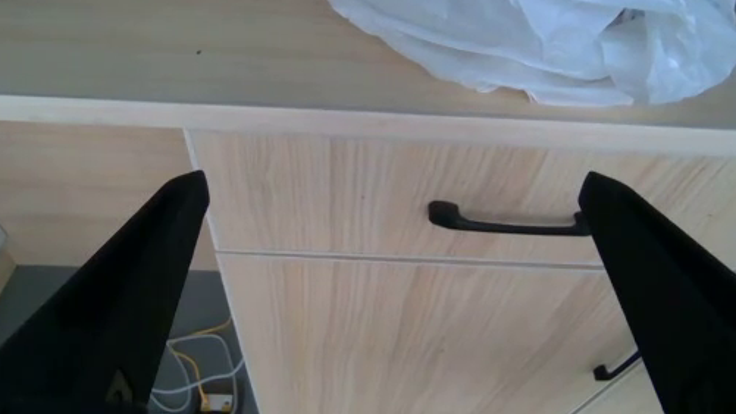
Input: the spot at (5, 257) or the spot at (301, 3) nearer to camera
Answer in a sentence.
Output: Of the spot at (301, 3) and the spot at (5, 257), the one nearer the lens is the spot at (301, 3).
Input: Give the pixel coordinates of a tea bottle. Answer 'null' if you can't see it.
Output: null
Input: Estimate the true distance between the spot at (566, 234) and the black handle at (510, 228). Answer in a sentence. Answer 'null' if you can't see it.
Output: Taking depth into account, the spot at (566, 234) and the black handle at (510, 228) are 1.7 inches apart.
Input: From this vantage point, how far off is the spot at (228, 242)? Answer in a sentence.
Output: From where the picture was taken, the spot at (228, 242) is about 15.4 inches away.
